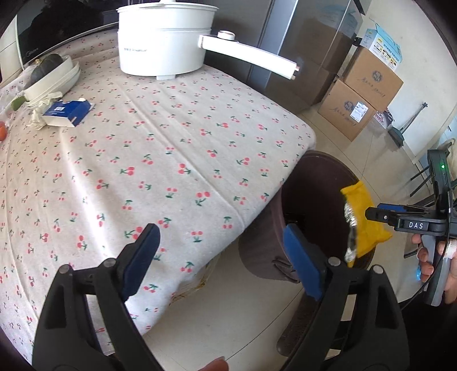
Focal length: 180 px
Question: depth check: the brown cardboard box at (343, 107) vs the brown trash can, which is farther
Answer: Farther: the brown cardboard box

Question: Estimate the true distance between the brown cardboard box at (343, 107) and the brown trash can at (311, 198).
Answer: Best guess: 86.2 centimetres.

